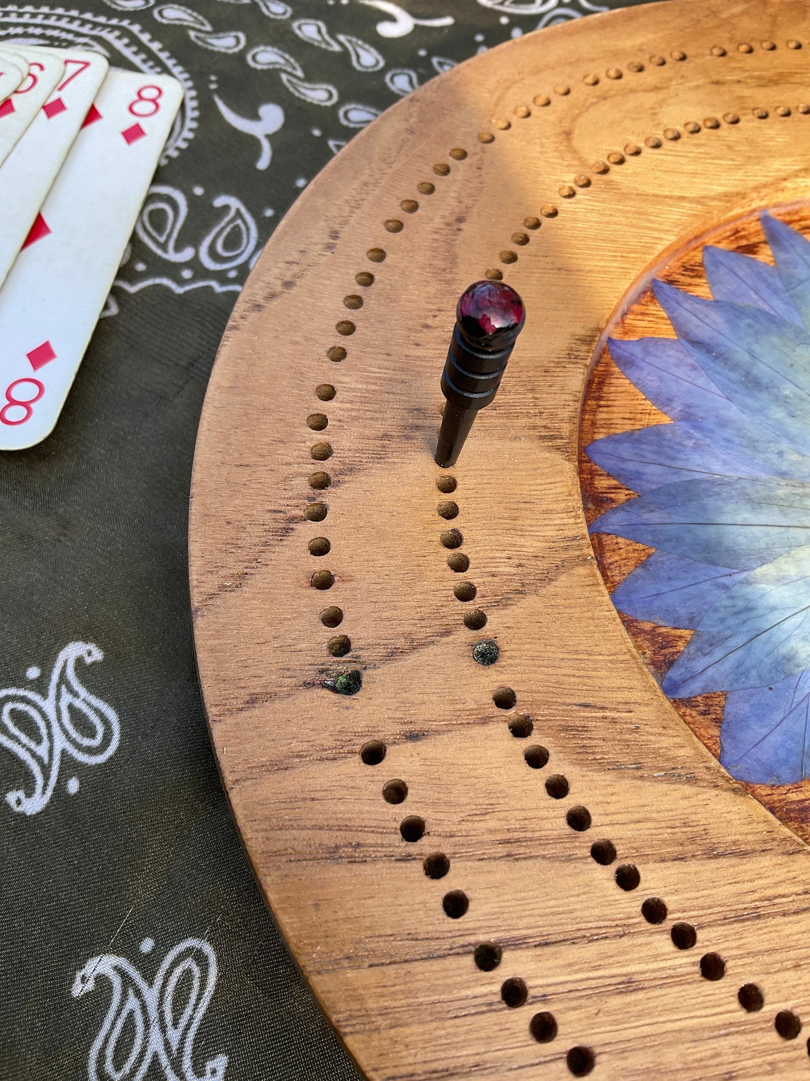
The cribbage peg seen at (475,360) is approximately 0.010 metres in width.
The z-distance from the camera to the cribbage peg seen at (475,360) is 0.175 metres.
